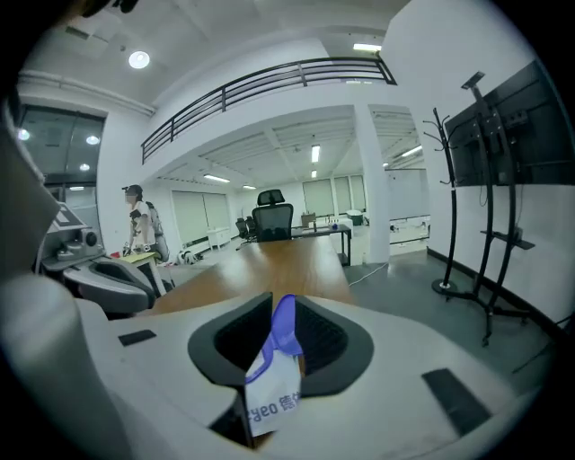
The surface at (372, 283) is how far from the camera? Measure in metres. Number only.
1.321
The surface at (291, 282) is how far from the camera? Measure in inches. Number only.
15.9
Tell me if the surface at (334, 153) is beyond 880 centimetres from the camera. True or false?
False
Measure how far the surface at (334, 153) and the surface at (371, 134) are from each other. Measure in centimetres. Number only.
251.1
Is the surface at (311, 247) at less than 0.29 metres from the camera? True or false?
False
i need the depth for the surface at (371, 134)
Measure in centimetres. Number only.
145.2
